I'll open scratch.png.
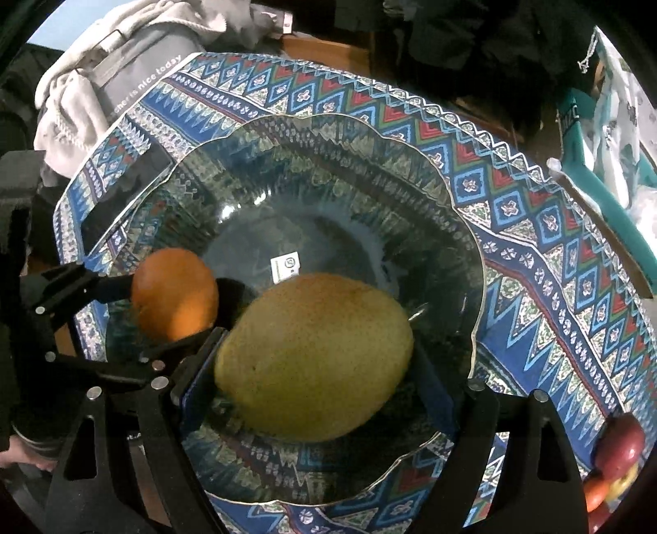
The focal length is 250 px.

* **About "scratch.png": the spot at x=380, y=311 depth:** 9.0 cm
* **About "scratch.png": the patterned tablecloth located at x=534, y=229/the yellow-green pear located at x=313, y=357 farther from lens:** the patterned tablecloth
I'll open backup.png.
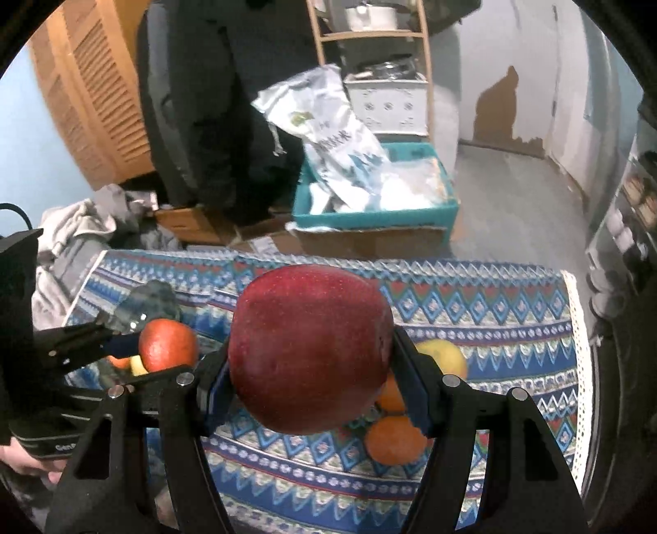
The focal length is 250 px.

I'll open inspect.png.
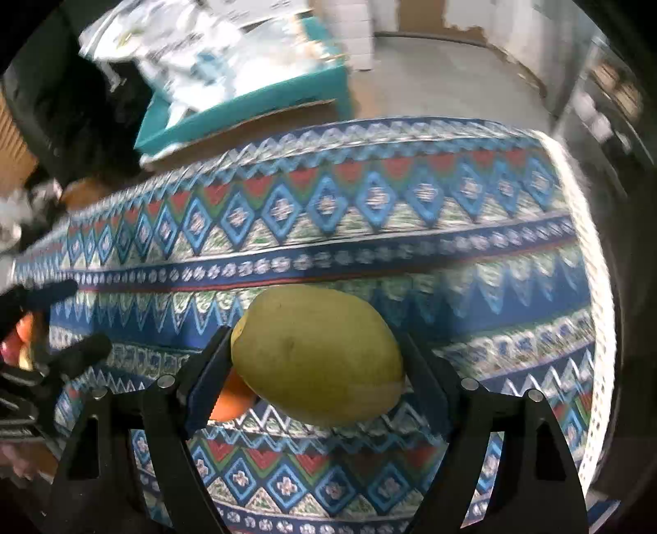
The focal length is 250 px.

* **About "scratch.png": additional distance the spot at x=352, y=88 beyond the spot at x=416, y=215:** 3.2 cm
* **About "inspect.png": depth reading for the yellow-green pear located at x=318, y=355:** 8.4 cm
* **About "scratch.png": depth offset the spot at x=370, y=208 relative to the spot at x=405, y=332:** 8.4 cm
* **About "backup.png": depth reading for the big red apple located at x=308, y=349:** 7.7 cm
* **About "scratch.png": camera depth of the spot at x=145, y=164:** 24.1 cm
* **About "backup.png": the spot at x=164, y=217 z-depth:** 96.6 cm
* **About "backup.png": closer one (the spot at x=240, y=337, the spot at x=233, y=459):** the spot at x=240, y=337
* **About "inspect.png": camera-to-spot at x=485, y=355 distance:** 13.1 cm
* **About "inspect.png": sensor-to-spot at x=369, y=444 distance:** 13.2 cm
